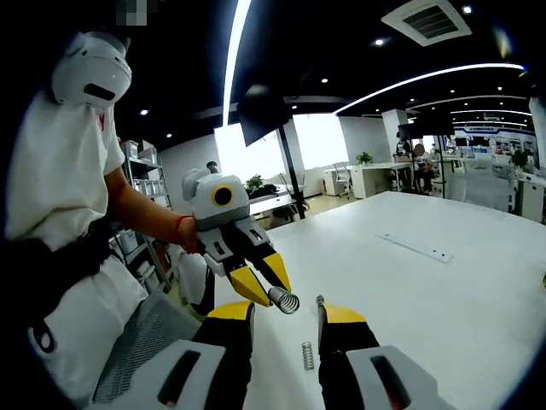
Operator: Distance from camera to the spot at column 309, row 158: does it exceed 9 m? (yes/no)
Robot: no
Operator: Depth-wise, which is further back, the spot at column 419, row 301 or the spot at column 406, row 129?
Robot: the spot at column 406, row 129
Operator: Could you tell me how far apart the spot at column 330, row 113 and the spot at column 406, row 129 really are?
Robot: 2.74 m
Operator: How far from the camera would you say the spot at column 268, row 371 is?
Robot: 0.22 m
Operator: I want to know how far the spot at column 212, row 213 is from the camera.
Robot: 0.22 m
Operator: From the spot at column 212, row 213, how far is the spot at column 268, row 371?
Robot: 0.26 m
